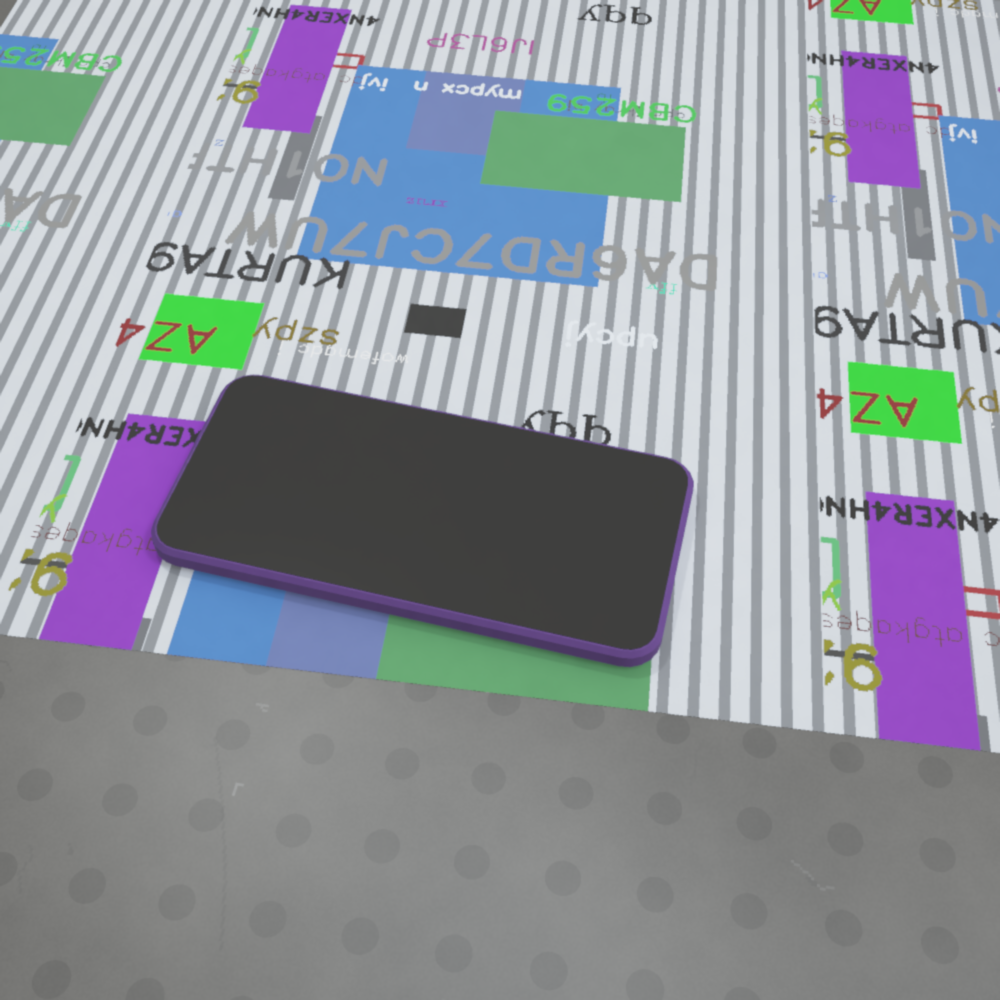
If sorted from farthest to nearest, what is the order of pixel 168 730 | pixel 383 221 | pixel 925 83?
pixel 925 83 > pixel 383 221 > pixel 168 730

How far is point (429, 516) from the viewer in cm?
40.2

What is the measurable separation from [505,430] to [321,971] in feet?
0.582

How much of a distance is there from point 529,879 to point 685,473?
5.50 inches

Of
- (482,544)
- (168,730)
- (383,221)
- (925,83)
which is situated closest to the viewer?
(168,730)

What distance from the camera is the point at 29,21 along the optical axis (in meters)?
0.573

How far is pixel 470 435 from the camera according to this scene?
42.2 cm

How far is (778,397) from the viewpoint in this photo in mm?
444

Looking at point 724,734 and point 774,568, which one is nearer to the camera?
point 724,734

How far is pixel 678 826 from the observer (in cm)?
35.0

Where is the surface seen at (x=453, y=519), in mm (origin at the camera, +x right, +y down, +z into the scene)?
(-14, 6, 401)

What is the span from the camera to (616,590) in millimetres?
386

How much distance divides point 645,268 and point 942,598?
0.166 m

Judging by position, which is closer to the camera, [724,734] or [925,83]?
[724,734]

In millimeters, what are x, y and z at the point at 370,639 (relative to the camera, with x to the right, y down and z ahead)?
(-38, 41, 384)

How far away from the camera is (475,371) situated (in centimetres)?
45.0

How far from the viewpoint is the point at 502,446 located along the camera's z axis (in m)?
0.419

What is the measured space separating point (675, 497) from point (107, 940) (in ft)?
0.678

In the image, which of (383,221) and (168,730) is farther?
(383,221)

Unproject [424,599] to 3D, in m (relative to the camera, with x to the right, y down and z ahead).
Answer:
(-0.022, 0.029, 0.383)

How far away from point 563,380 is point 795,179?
0.474ft

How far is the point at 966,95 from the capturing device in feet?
1.801

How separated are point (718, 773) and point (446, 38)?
35.8cm
